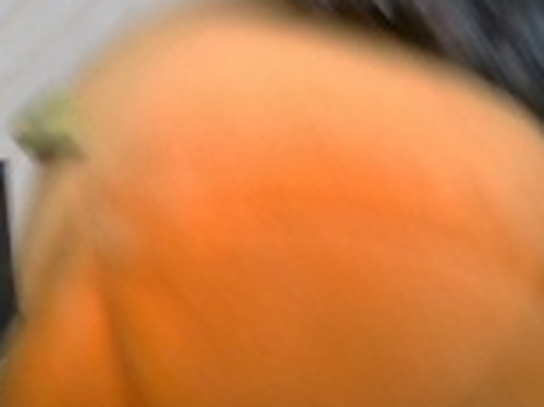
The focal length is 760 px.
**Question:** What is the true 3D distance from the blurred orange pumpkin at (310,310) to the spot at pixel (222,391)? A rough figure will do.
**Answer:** 2 centimeters

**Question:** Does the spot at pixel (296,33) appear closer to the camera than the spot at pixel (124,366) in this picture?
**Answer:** no

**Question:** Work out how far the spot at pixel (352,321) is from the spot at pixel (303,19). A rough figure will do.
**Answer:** 5 centimeters

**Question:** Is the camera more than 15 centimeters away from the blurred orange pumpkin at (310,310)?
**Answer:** no

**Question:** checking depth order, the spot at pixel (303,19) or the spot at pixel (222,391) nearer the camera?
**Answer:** the spot at pixel (222,391)

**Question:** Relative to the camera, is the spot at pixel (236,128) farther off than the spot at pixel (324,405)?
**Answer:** yes

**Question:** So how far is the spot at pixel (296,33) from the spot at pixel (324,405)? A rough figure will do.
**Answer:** 6 centimeters

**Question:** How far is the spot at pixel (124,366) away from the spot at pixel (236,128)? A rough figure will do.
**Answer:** 4 centimeters

